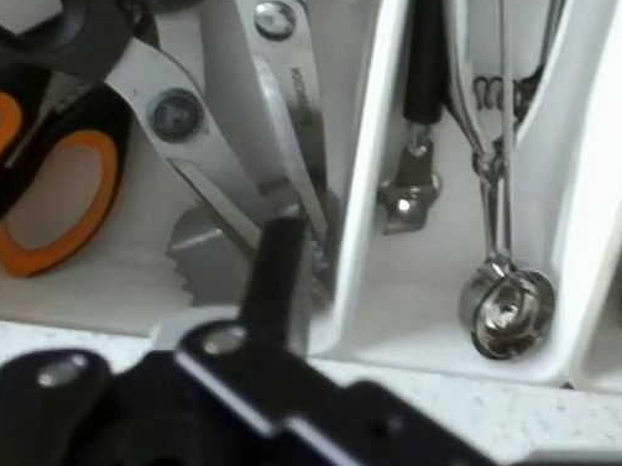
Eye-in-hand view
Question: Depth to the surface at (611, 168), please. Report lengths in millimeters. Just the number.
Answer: 333

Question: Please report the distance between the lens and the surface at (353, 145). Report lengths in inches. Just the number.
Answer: 13.2

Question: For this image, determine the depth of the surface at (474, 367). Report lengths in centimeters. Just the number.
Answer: 35.6

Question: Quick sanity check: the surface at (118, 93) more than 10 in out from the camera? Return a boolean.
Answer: true

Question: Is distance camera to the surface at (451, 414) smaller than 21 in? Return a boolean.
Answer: true

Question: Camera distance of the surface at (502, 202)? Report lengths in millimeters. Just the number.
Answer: 357

